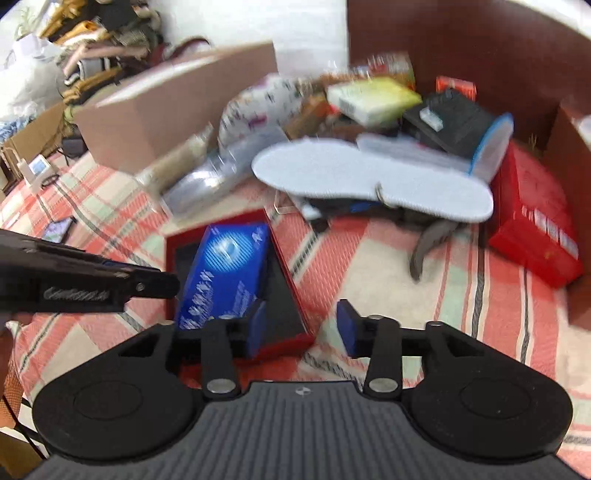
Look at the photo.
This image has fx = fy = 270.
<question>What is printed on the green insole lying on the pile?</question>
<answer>The insole is white, not green.</answer>
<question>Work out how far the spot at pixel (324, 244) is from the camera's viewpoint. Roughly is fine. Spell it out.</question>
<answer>Twenty-four centimetres</answer>
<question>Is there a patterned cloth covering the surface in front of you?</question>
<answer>Yes, a plaid cloth covers the surface.</answer>
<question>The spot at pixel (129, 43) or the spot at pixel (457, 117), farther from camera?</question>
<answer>The spot at pixel (129, 43)</answer>
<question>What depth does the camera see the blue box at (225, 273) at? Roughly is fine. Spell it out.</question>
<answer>Twenty centimetres</answer>
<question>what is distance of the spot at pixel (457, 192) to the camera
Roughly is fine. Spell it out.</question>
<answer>Twenty centimetres</answer>
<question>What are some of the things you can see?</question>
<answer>A blue box, an open red box, a white insole, a brown box, clear plastic packaging and a pile of assorted items.</answer>
